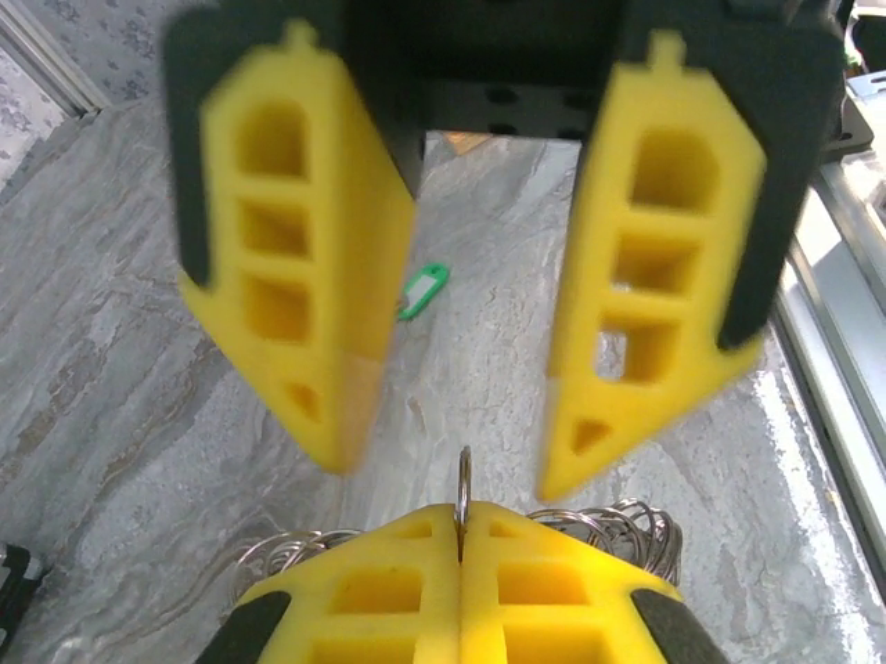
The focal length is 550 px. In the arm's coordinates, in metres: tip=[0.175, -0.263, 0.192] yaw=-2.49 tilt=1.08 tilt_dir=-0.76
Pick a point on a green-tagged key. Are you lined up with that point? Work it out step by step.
Green-tagged key: pixel (432, 277)
Spot straight below the gripper: (581, 641)
Offset right in the picture: about -0.068 m
Offset up in the picture: about 0.216 m
Picture right, in the arm's axes = (cos(yaw), sin(yaw)) = (cos(-2.49), sin(-2.49)) = (-0.795, -0.606)
Picture up, in the arm's axes = (-sin(yaw), cos(yaw)) = (0.606, -0.795)
Move = offset right * picture right + offset up * picture up = -0.068 * (-0.795, -0.606) + 0.216 * (0.606, -0.795) = (0.185, -0.131) m
Goal = tip + move = (0.175, -0.263) + (0.185, -0.131) = (0.360, -0.394) m
Distance to move = sqrt(0.185^2 + (-0.131)^2) = 0.227 m
Lined up (within 0.02 m)? 0.227 >= 0.02, so no
